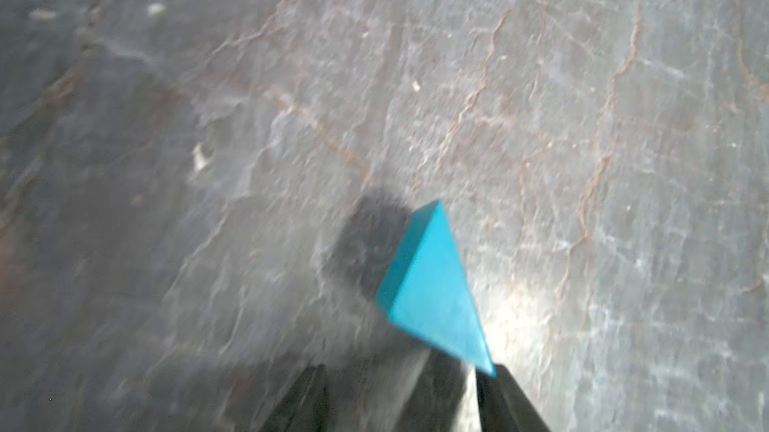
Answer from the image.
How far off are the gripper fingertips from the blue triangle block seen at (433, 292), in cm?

3.1cm

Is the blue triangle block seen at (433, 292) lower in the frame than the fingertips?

no

